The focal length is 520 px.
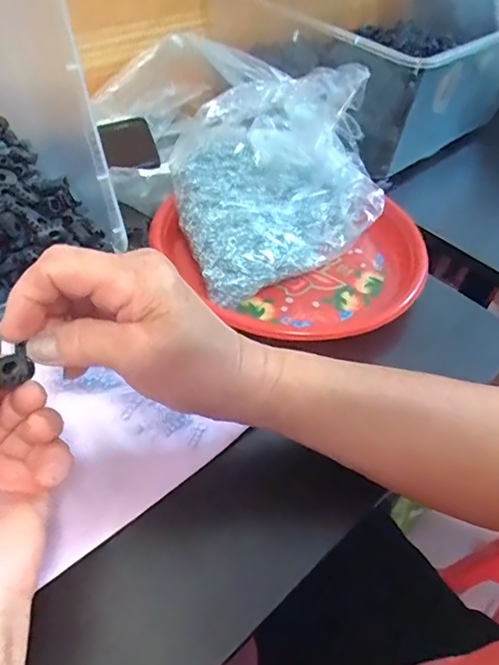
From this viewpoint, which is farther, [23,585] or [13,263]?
[13,263]

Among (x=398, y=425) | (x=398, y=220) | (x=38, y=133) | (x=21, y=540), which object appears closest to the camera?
(x=21, y=540)

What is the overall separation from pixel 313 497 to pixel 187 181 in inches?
11.91

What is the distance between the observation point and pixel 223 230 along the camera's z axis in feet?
1.417

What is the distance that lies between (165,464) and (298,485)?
8.7 cm

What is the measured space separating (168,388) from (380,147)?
1.338 ft

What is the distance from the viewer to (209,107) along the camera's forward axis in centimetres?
48.3

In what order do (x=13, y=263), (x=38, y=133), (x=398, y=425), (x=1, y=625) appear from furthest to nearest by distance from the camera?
(x=38, y=133) > (x=13, y=263) > (x=398, y=425) > (x=1, y=625)

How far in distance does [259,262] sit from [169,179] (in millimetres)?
136

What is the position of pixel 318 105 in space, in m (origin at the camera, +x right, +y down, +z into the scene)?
(0.061, -0.199, 0.455)

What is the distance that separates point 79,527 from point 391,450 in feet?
0.608

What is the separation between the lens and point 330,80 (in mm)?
434

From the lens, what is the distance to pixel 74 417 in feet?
1.178

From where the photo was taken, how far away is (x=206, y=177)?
1.554ft

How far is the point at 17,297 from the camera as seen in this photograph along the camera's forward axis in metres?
0.245

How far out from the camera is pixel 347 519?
32.6 centimetres

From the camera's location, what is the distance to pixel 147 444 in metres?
0.344

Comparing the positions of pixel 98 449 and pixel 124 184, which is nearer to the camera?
pixel 98 449

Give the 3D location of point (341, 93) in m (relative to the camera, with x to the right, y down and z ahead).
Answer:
(0.077, -0.200, 0.433)

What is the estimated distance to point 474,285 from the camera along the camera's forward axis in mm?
519

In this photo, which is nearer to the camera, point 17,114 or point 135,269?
point 135,269

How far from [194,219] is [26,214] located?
13.4 centimetres

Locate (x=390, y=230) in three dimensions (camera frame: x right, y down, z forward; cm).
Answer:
(13.4, -9.7, 49.1)
